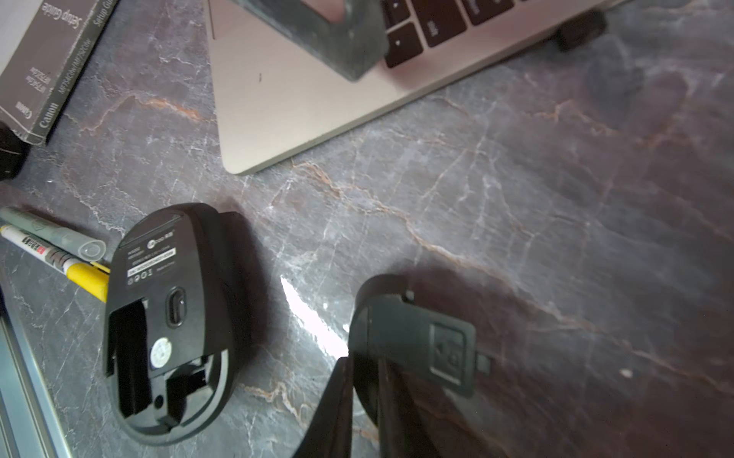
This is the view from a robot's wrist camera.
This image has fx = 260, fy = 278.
the flat black plastic cover at x=417, y=344 or the white-and-yellow marker pen at x=59, y=262 in front	The flat black plastic cover.
straight-line distance the surface at x=374, y=336 to the flat black plastic cover at x=417, y=344	1.7 cm.
depth reading for the surface at x=621, y=215	8.9 cm.
depth reading for the surface at x=343, y=416	6.7 cm.
